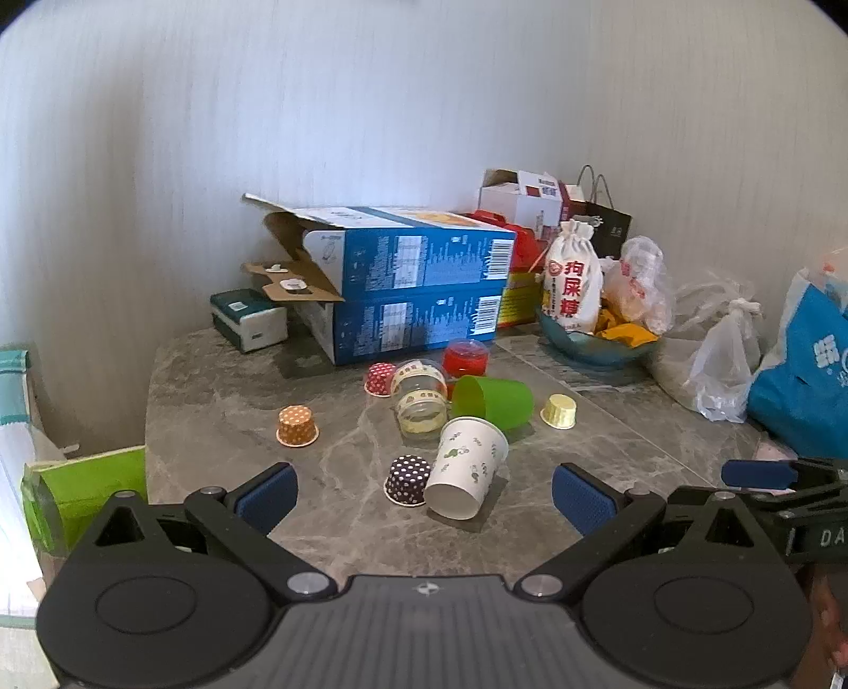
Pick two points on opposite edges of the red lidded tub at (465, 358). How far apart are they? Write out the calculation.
Physical size ≈ 6.3 cm
Opposite edges: (442, 361), (488, 356)
Size in the image = √((488 − 442)² + (361 − 356)²) = 46 px
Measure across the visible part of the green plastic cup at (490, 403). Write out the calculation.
Physical size ≈ 10.3 cm
Opposite edges: (452, 398), (533, 410)
Size in the image = √((533 − 452)² + (410 − 398)²) = 82 px
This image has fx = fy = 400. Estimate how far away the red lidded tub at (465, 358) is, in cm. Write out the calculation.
Depth = focal length × physical size / size in the image = 400 × 6.3 / 46 = 54.8 cm
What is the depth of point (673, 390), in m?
0.603
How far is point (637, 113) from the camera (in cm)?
81.5
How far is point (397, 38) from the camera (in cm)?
59.7
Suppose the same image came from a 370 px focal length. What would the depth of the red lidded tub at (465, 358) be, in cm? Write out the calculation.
Depth = focal length × physical size / size in the image = 370 × 6.3 / 46 = 50.7 cm
